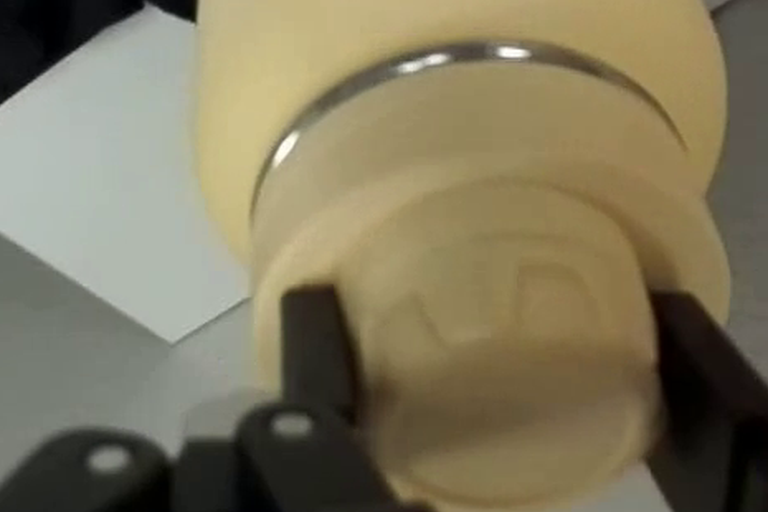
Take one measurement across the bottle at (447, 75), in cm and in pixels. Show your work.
Physical size ≈ 8.3 cm
Opposite edges: (198, 78), (725, 73)
Apparent size = √((725 − 198)² + (78 − 73)²) = 527 px
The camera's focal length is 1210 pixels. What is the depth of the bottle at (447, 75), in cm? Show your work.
Depth = focal length × physical size ÷ apparent size = 1210 × 8.3 ÷ 527 = 19.1 cm
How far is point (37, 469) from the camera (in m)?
0.12
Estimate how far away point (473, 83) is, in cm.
16.6
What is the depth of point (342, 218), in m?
0.16
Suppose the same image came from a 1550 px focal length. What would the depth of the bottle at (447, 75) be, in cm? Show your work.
Depth = focal length × physical size ÷ apparent size = 1550 × 8.3 ÷ 527 = 24.4 cm
